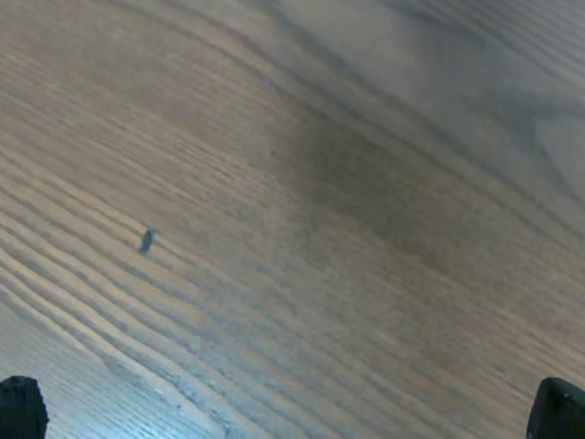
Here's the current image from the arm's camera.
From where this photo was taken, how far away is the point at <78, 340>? 0.290 meters
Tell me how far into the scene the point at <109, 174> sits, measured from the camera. 0.308 meters
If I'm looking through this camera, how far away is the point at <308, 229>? 0.305 meters
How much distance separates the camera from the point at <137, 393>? 0.285 meters
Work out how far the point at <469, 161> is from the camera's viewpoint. 0.316 meters
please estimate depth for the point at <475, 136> 0.319 meters
